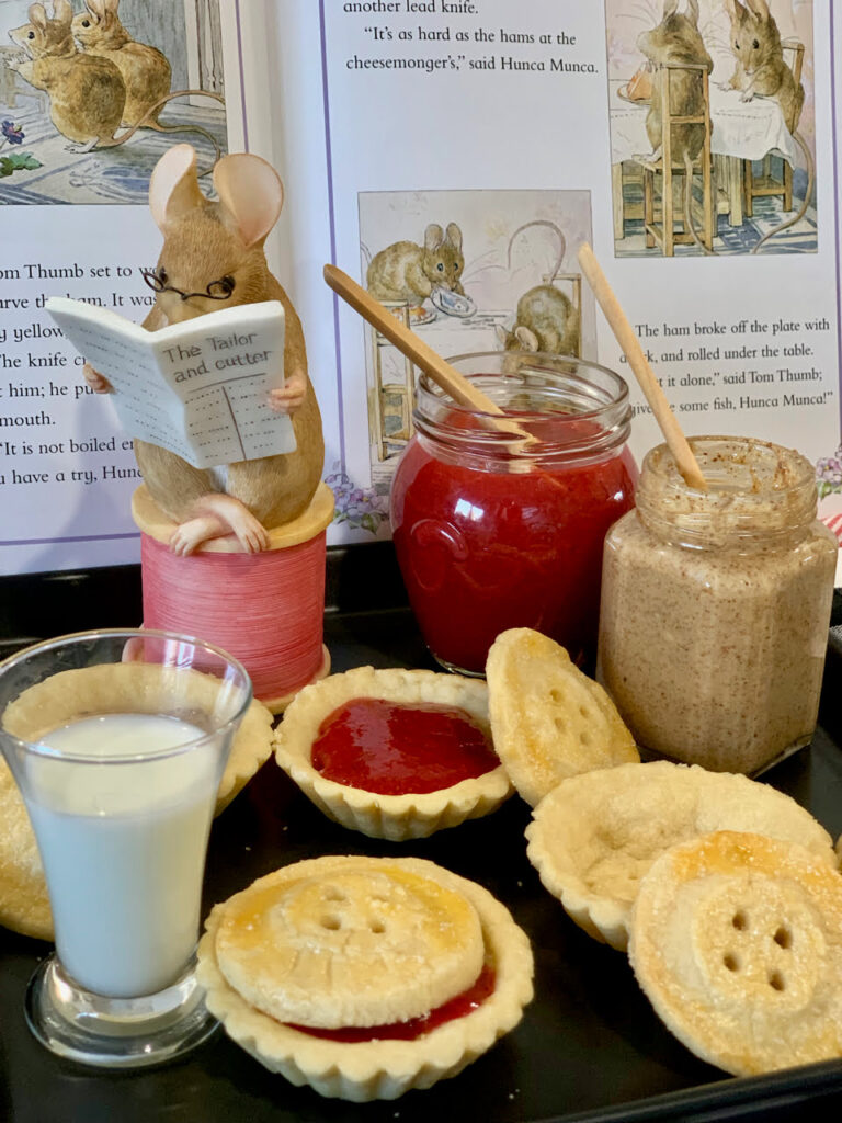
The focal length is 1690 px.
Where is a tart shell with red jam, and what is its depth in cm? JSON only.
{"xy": [353, 945], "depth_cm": 41.0}
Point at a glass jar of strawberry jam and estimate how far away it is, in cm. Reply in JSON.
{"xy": [512, 505], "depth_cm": 53.0}
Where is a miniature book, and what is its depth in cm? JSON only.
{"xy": [190, 377], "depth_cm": 47.0}
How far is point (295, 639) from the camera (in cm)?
53.6
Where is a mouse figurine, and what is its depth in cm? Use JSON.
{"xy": [182, 298], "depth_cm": 48.6}
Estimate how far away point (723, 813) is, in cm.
47.4
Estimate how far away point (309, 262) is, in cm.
57.5
